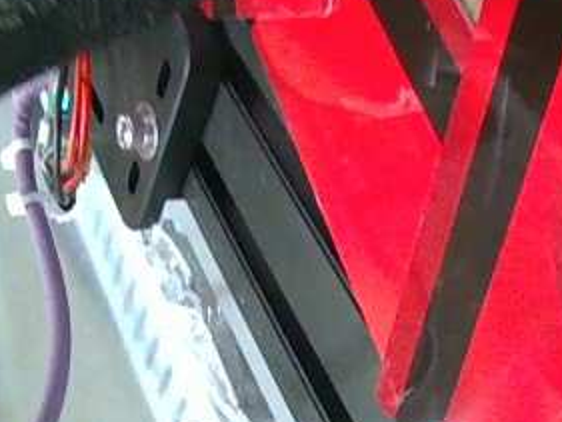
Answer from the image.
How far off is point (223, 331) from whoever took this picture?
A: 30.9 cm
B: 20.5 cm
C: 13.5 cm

B: 20.5 cm

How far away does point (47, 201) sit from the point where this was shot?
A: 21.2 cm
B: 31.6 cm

B: 31.6 cm

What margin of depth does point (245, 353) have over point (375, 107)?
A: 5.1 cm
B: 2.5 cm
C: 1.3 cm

A: 5.1 cm

